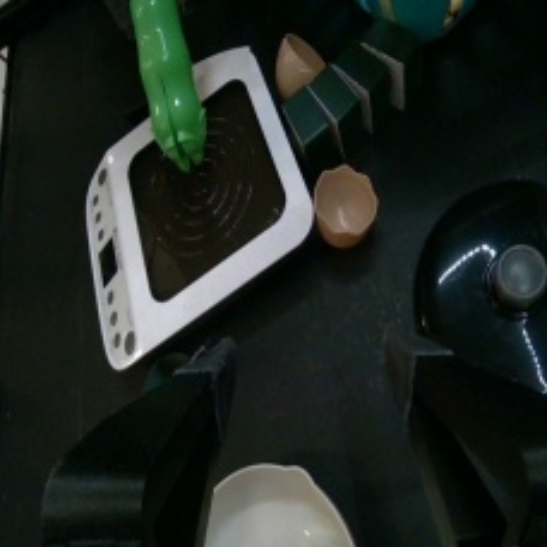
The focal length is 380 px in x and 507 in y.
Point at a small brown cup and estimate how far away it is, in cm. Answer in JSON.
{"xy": [346, 205], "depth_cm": 26.2}
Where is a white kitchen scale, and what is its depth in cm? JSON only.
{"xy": [195, 197], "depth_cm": 28.7}
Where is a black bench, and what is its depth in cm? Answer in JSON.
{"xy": [346, 337], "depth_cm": 25.6}
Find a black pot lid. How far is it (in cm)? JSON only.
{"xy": [519, 284], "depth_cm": 20.6}
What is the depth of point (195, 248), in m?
0.274
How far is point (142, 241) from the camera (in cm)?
29.1
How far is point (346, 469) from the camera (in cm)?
23.3
